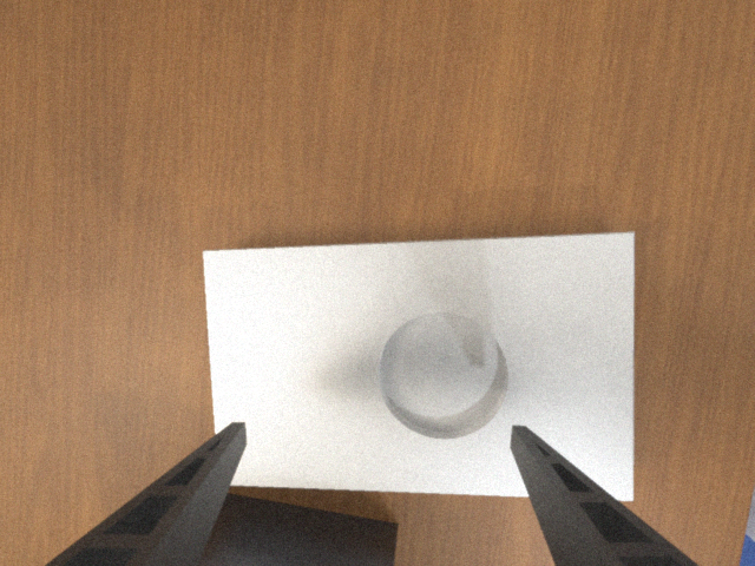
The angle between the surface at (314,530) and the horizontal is 90 degrees.
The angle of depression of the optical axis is 81 degrees.
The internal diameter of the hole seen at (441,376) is 43 mm.
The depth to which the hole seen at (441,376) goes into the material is 6 mm.
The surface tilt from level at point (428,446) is 0 degrees.
